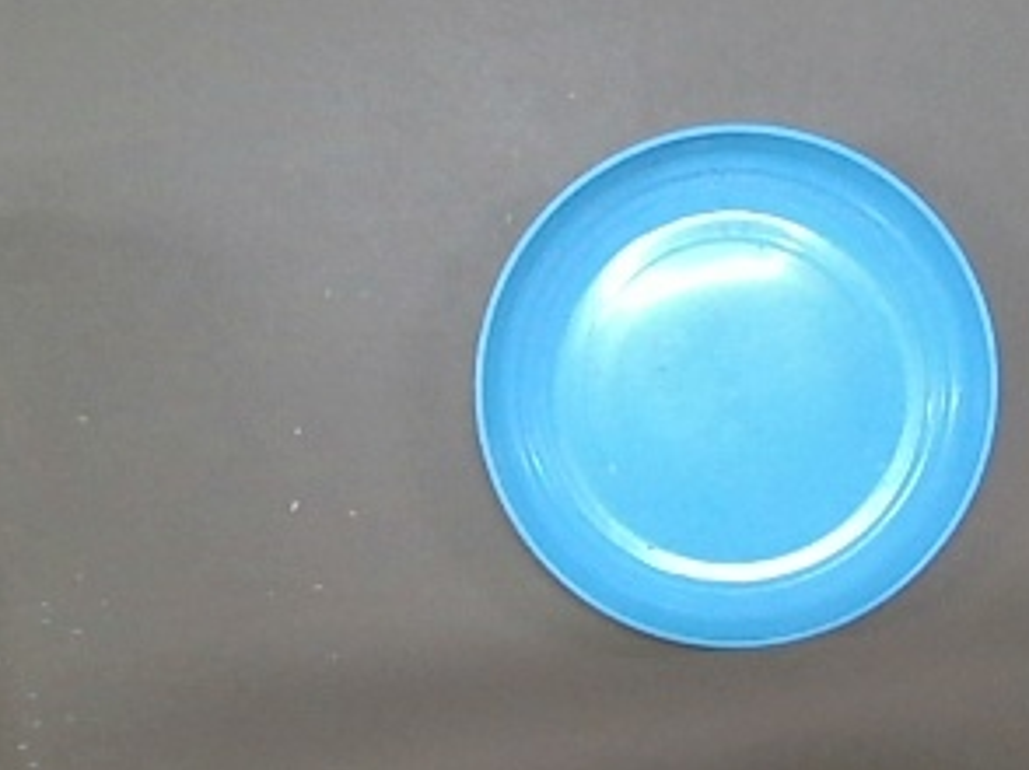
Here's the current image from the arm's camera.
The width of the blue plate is 19.8 centimeters.
